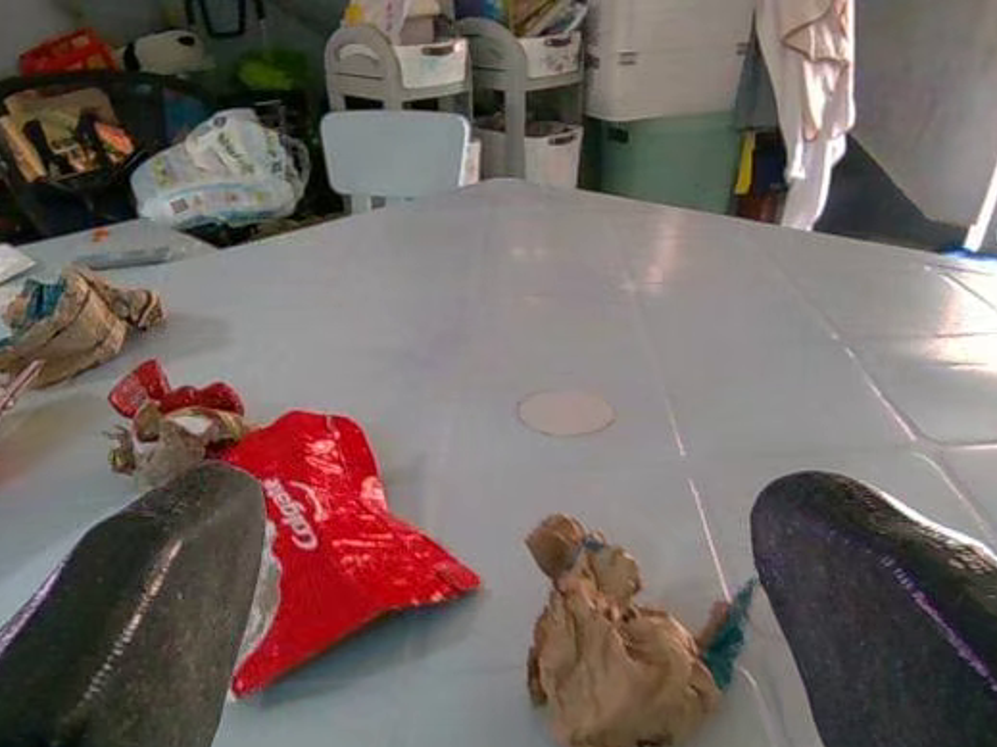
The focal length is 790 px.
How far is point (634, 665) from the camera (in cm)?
20.7
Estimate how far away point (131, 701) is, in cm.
6.5
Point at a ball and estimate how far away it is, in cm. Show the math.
Pixel: (617, 651)
Opposite edges: (535, 628), (718, 703)
Apparent size = sqrt((718 - 535)**2 + (703 - 628)**2) = 198 px
True size ~ 5.7 cm
Depth = focal length * true size / apparent size = 790 * 5.7 / 198 = 22.7 cm
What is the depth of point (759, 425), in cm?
38.3
